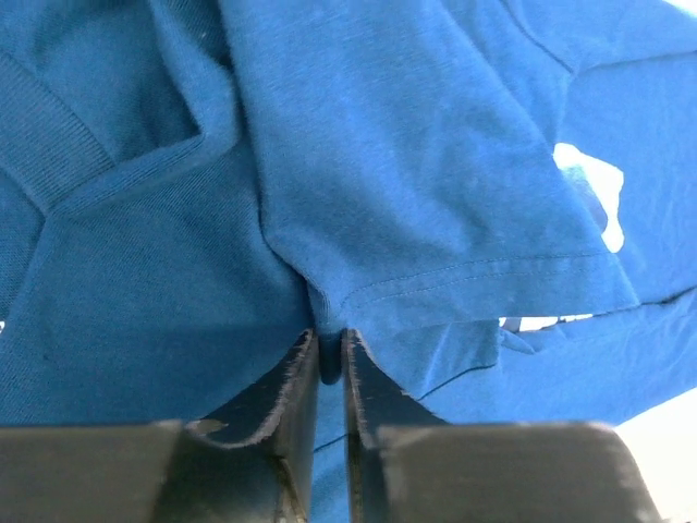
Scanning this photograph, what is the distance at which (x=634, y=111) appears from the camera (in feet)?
0.843

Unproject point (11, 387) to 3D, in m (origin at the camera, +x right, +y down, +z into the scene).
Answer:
(-0.089, 0.032, 0.109)

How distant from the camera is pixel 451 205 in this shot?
14.1 centimetres

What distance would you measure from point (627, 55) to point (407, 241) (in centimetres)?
19.6

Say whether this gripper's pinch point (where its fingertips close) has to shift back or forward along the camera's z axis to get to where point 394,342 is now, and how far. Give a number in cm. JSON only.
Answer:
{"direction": "forward", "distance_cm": 2.7}

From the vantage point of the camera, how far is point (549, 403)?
10.48 inches

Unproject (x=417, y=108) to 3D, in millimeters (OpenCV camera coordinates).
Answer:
(18, -46, 125)

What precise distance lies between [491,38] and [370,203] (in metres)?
0.096

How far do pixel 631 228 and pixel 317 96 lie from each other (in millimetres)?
262

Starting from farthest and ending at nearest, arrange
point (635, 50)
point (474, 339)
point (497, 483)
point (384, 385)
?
1. point (635, 50)
2. point (474, 339)
3. point (384, 385)
4. point (497, 483)

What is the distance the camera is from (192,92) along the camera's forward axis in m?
0.097

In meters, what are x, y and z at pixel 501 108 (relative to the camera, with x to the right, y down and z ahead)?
(0.046, -0.050, 0.134)

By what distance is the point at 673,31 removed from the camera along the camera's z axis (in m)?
0.249

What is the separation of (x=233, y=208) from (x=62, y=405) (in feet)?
0.237

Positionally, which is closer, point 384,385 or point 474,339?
point 384,385

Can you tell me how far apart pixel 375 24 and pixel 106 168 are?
0.268 ft

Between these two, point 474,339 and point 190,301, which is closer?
point 190,301

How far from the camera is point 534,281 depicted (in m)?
0.155

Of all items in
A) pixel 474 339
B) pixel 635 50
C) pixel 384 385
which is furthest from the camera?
pixel 635 50

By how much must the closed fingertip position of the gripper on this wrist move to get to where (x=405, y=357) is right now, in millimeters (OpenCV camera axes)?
(30, 15, 34)

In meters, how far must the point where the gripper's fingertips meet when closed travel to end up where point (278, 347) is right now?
0.020

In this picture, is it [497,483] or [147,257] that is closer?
[497,483]

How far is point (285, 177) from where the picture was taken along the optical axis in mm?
118

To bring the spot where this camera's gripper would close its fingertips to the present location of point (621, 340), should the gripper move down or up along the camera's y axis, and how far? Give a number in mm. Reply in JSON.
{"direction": "down", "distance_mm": 30}

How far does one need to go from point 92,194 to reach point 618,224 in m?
0.288

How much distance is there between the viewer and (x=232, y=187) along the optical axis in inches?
4.84

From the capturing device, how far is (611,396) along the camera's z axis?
0.316m
